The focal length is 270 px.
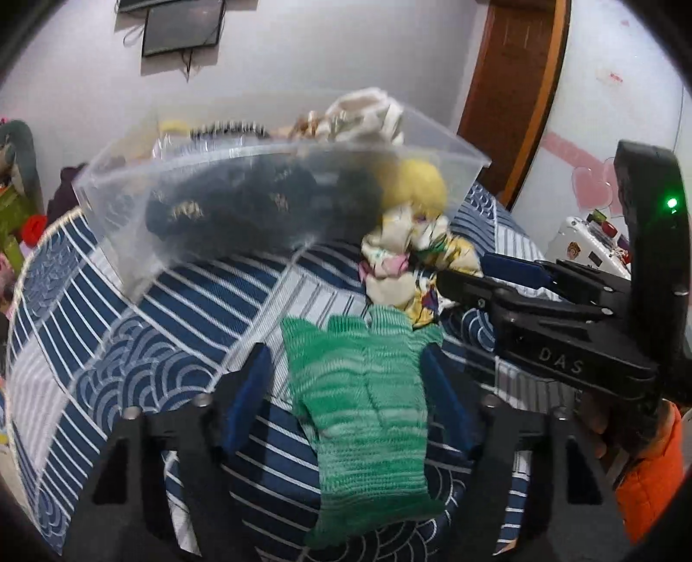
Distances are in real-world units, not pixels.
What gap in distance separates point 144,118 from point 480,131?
2.190 metres

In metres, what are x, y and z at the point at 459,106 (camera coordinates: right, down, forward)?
(0.936, -1.443, 1.725)

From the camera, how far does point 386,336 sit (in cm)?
12.2

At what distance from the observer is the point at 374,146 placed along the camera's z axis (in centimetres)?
12.4

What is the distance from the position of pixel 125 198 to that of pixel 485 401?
0.172m

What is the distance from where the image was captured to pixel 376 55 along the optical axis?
1210 mm

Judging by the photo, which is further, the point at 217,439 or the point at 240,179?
the point at 240,179

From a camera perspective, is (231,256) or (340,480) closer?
(340,480)

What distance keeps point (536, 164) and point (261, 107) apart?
1288 millimetres

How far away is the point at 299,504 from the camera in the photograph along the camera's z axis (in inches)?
3.29

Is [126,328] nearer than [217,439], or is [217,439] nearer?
[217,439]

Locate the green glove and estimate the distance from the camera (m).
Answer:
(363, 407), 0.092 m

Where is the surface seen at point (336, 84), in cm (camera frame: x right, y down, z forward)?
(-5.8, -115.9, 127.2)

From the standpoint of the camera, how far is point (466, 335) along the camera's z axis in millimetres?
154

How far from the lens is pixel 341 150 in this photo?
0.394 feet

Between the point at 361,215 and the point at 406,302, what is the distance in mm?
60

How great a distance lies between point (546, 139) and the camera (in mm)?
848

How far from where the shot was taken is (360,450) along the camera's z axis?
83mm

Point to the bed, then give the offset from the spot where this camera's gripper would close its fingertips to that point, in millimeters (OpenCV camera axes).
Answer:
[143, 346], offset (-107, 0, -23)
